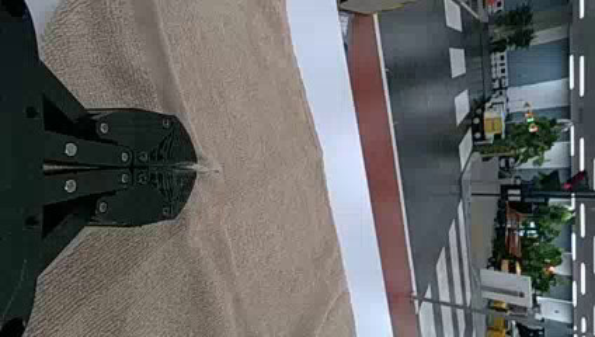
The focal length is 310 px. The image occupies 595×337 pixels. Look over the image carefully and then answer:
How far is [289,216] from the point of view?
1.081ft

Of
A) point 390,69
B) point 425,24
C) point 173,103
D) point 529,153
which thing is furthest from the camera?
point 529,153

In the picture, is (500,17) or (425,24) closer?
(425,24)

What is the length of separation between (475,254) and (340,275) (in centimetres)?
752.8

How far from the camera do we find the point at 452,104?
561.7 centimetres

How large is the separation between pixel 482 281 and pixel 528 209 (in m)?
6.620

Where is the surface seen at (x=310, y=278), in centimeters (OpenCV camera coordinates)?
(1.5, 13.0, 35.4)

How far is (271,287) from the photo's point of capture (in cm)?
30.0

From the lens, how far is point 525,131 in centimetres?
754.4

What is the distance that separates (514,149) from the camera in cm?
732.4

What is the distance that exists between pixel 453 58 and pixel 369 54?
4388mm

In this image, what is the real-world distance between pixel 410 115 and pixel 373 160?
1.250 metres

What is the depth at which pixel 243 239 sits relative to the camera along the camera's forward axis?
0.275 meters

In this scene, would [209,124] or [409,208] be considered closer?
[209,124]

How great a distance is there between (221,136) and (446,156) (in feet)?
17.788

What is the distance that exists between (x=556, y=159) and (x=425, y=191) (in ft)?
33.884

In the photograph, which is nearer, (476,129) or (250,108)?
(250,108)

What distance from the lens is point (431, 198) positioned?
13.438 feet

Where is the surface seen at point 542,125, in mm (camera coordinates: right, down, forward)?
(6159, -1044, 7571)

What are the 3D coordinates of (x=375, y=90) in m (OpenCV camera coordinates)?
(0.684, -0.674, 2.673)

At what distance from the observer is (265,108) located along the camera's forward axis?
30.9cm

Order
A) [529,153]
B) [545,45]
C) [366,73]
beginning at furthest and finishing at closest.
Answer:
1. [545,45]
2. [529,153]
3. [366,73]

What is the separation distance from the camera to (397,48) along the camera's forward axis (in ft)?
10.705
